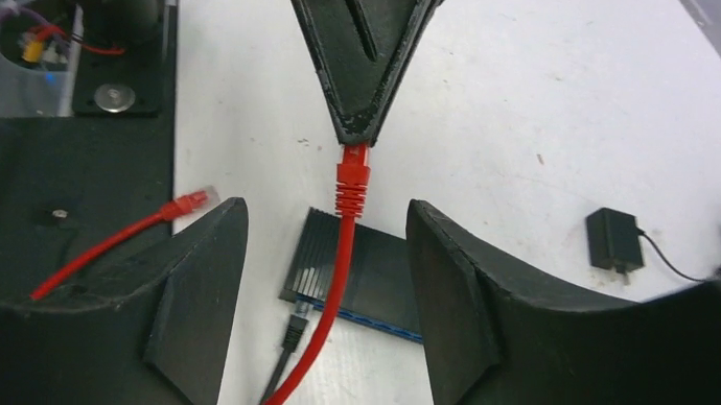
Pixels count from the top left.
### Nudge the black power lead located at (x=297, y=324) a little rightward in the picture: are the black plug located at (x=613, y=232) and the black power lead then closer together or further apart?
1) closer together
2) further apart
1

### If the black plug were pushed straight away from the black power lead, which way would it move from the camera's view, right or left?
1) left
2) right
2

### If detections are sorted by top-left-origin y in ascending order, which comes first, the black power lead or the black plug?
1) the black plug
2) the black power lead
1

